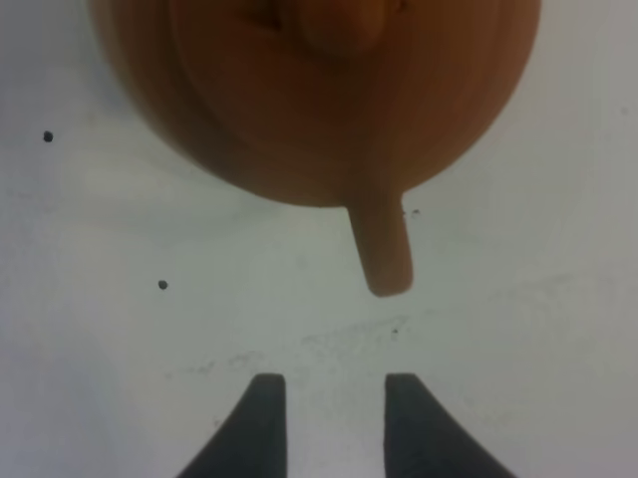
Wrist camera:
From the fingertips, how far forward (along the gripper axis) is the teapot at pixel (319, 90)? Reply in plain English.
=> The axial distance from the jaws to the teapot at pixel (319, 90) is 6 millimeters.
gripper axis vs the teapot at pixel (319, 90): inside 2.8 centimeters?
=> No
